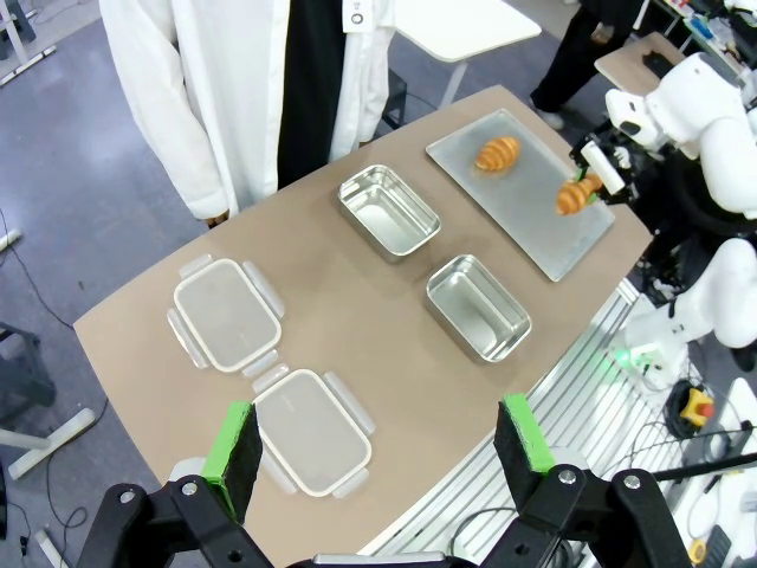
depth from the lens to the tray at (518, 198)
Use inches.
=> Roughly 36 inches from the viewpoint.
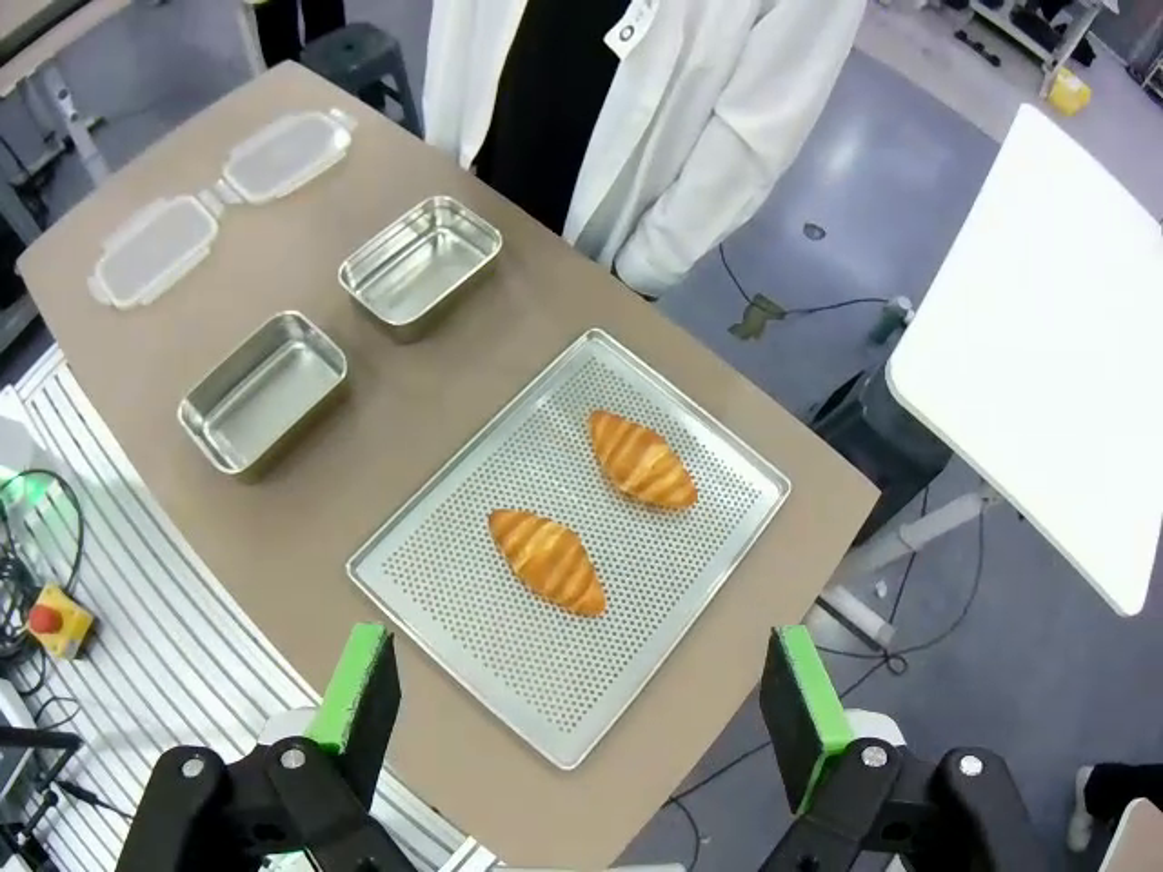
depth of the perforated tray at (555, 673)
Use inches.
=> Roughly 25 inches from the viewpoint.
